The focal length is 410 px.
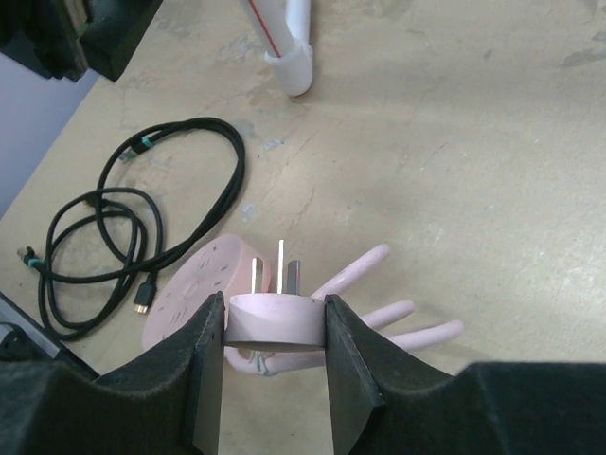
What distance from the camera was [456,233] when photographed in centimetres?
28.3

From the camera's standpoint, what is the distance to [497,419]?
0.118 ft

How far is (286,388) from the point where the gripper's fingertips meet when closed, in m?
0.153

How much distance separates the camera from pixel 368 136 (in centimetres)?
34.4

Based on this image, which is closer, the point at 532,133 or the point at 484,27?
the point at 532,133

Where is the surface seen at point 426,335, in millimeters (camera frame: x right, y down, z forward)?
(70, 61, 237)

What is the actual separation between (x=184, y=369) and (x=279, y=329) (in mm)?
46

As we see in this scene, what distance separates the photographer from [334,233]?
316 millimetres

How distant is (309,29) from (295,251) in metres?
0.231

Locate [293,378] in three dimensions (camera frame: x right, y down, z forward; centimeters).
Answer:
(-0.7, 10.3, 27.8)

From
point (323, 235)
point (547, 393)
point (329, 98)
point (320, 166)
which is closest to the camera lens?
point (547, 393)

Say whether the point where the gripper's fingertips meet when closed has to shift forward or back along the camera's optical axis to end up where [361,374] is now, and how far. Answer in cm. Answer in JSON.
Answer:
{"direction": "back", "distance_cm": 6.8}

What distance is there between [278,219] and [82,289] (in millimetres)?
210

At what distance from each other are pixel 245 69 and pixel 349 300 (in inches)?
11.06

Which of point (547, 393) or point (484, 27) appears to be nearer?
point (547, 393)

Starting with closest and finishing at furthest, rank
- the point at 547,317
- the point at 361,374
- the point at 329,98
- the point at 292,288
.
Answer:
the point at 361,374, the point at 292,288, the point at 547,317, the point at 329,98

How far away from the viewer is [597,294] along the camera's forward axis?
23.9 centimetres

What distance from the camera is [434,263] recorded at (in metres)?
0.279

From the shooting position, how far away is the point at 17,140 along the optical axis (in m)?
0.497

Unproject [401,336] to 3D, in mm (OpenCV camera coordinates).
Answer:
(57, 63, 242)

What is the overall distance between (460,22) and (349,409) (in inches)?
14.52

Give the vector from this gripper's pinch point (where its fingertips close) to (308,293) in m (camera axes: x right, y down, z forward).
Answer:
(0.013, 0.020, 0.155)

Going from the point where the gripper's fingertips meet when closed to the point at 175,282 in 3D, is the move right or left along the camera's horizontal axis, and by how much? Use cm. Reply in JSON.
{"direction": "left", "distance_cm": 9.4}

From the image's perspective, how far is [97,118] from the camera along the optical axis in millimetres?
505

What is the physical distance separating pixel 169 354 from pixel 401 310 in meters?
0.194

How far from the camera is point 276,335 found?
0.399ft

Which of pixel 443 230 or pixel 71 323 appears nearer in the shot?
pixel 443 230
